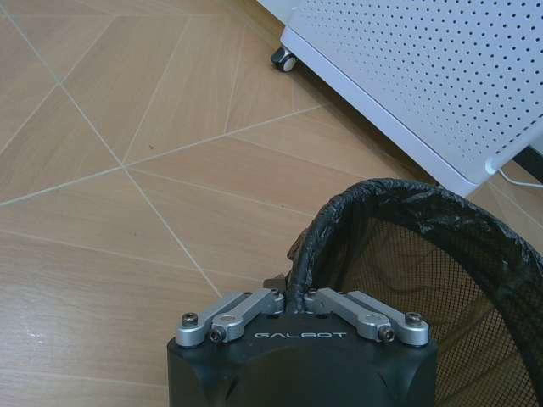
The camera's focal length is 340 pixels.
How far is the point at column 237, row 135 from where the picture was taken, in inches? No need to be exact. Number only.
24
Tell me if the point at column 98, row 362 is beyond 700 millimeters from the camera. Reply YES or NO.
NO
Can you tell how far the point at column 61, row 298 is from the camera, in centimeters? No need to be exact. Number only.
35
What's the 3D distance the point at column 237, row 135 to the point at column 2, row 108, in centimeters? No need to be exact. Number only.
35
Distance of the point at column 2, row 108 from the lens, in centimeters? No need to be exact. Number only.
47
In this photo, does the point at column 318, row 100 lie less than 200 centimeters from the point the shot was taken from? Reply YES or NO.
YES
